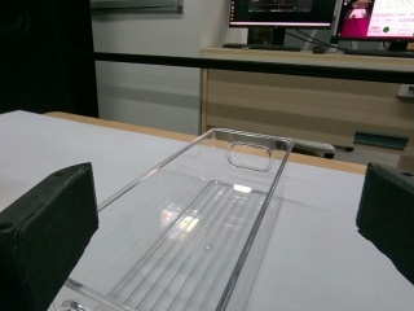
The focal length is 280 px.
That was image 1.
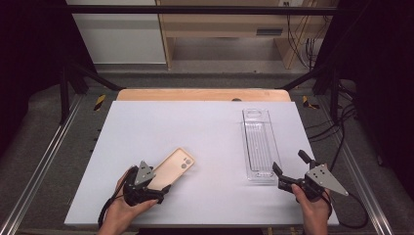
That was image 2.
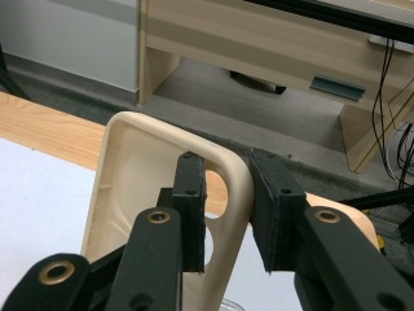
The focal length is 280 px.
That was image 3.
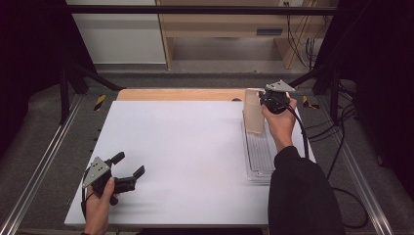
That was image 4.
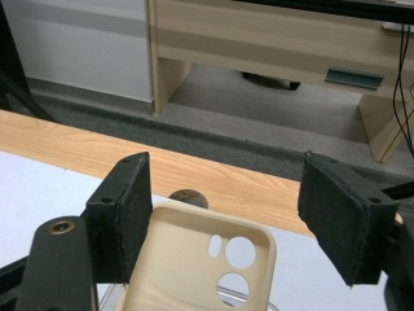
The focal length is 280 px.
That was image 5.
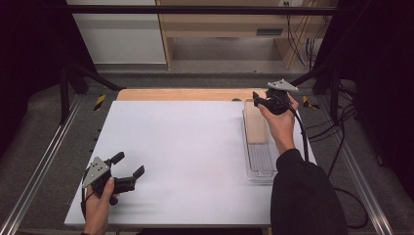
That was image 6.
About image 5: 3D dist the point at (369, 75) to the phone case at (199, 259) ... 1.24 meters
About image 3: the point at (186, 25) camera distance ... 1.21 meters
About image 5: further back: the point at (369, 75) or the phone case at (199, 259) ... The point at (369, 75)
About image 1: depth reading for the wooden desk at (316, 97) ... 1.36 meters
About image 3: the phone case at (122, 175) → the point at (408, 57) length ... 1.26 meters
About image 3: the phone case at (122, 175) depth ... 0.14 meters
